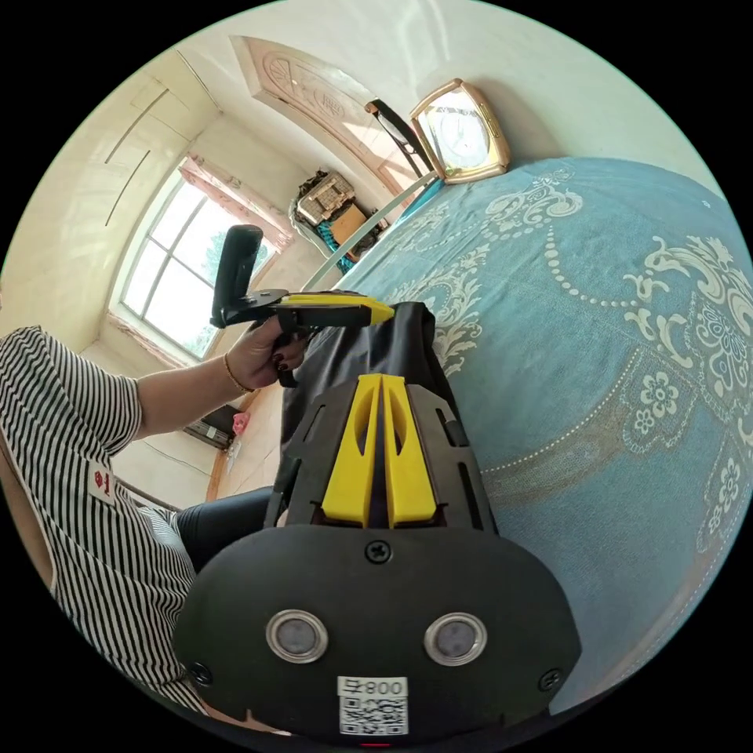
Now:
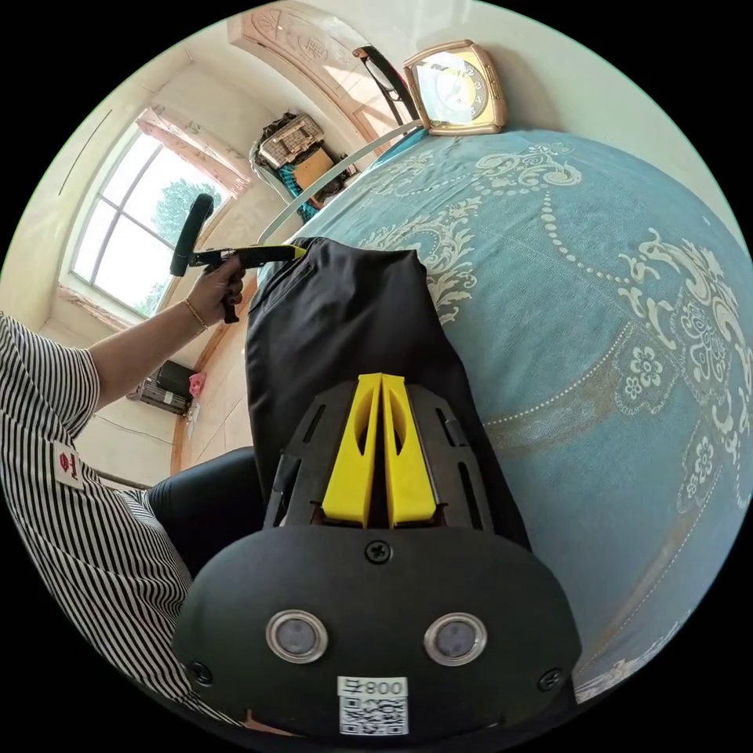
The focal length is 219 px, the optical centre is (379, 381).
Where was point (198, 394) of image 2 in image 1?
[241, 432]
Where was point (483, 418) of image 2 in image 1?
[481, 466]
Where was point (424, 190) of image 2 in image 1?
[440, 244]
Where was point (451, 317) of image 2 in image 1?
[457, 367]
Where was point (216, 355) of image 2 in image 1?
[261, 397]
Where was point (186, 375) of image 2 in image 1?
[230, 413]
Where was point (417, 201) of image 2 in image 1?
[434, 255]
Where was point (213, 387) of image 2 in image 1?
[256, 427]
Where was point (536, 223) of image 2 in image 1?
[539, 261]
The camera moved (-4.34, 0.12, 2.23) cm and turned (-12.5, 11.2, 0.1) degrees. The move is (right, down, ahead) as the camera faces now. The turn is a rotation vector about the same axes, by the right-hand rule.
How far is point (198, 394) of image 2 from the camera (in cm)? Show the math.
Match in image 1: (241, 432)
Lens distortion: too large to triangulate
Depth ≈ 300.3 cm
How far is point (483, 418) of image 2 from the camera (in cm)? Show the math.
Match in image 1: (481, 466)
Lens distortion: too large to triangulate
Depth ≈ 20.6 cm
